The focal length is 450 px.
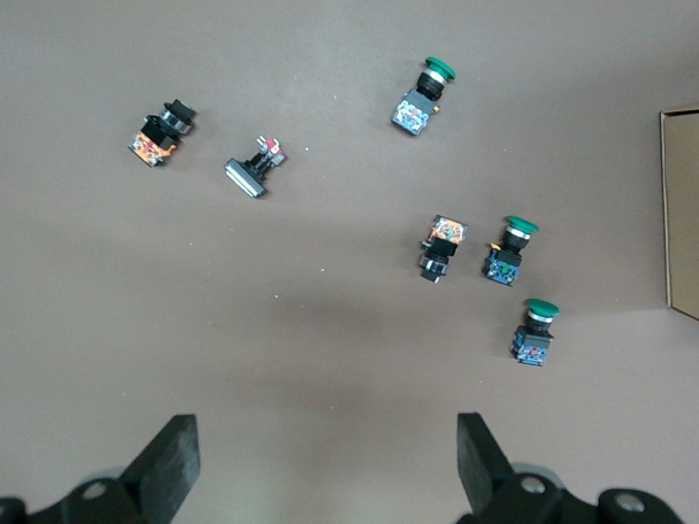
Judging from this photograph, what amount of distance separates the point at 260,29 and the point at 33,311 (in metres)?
0.45

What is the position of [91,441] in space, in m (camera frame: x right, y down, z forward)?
(-0.358, 0.250, 0.612)

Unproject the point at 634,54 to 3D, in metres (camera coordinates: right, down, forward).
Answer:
(0.318, -0.232, 0.492)

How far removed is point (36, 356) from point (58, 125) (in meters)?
0.30

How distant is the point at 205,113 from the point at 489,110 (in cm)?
32.4

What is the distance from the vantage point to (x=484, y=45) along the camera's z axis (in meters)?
0.49

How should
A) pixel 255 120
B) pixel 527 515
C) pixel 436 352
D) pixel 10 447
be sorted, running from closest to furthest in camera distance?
1. pixel 527 515
2. pixel 255 120
3. pixel 436 352
4. pixel 10 447

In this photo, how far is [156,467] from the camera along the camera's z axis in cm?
11.8

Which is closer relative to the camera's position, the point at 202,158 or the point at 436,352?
the point at 202,158

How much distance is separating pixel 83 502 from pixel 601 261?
22.99 inches

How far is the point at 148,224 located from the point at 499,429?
0.53m

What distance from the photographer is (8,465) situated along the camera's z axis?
2.039 feet

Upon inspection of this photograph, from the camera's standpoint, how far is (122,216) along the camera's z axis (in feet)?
1.77

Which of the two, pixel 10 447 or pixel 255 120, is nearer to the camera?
pixel 255 120

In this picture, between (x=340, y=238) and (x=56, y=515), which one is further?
(x=340, y=238)

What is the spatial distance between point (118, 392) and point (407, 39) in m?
0.57

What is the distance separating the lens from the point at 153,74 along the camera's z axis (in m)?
0.50

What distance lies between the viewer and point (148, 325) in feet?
1.87

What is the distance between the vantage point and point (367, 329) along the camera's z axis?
0.57 metres

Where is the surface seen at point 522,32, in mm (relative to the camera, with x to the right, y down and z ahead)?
(191, -253, 488)

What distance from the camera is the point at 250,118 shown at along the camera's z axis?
1.678ft

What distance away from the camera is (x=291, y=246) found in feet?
1.79

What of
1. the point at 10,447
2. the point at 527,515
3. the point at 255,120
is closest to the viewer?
the point at 527,515
